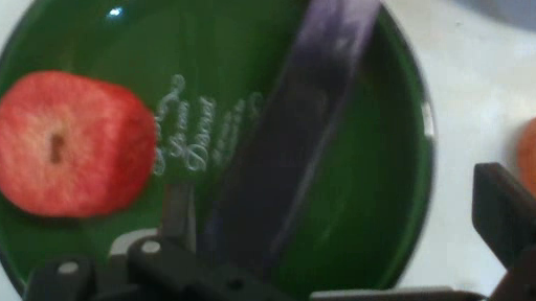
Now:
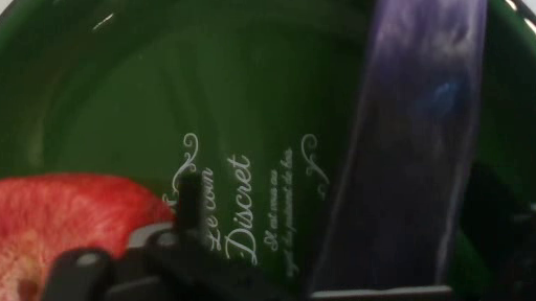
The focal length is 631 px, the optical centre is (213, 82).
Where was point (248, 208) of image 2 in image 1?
[207, 133]
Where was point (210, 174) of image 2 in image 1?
[187, 104]
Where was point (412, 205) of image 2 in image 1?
[297, 138]
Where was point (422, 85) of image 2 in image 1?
[320, 68]
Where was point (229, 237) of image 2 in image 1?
[191, 150]
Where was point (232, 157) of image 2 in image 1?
[204, 97]
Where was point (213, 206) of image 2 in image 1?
[184, 126]
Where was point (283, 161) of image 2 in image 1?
[236, 106]
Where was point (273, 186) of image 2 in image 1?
[227, 122]
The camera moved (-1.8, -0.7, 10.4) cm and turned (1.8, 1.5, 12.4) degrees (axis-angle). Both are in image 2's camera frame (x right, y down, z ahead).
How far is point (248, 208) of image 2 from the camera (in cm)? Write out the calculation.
Same point in image 1: (207, 133)
Lens distortion: small
Without the rotation = (207, 133) rotated by (-1.8, -1.5, -12.4) degrees = (204, 155)
Disparity in y = 155 - 208 = -53 px
Pixels from centre = 155 - 82 = 73 px
Depth = (focal length * move down - pixels from centre * move ahead) / disparity = (631 * (-0.7) - 73 * 10.4) / (-53) = (-441.7 - 759.2) / (-53) = -1200.9 / (-53) = 22.7 cm
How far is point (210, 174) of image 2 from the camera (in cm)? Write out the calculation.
Same point in image 1: (187, 104)
Lens distortion: small
Without the rotation = (187, 104) rotated by (-1.8, -1.5, -12.4) degrees = (178, 131)
Disparity in y = 131 - 174 = -43 px
Pixels from centre = 131 - 82 = 49 px
Depth = (focal length * move down - pixels from centre * move ahead) / disparity = (631 * (-0.7) - 49 * 10.4) / (-43) = (-441.7 - 509.6) / (-43) = -951.3 / (-43) = 22.1 cm
